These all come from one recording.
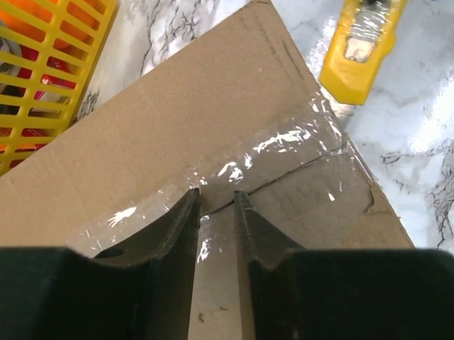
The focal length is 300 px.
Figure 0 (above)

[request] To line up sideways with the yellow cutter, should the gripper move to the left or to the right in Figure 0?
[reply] right
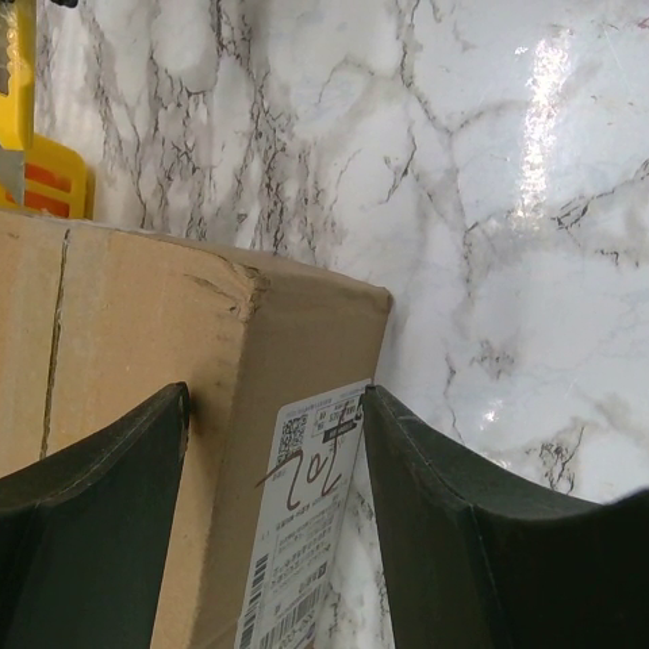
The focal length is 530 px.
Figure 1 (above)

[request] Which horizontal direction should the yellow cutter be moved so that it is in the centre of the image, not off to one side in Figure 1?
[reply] right
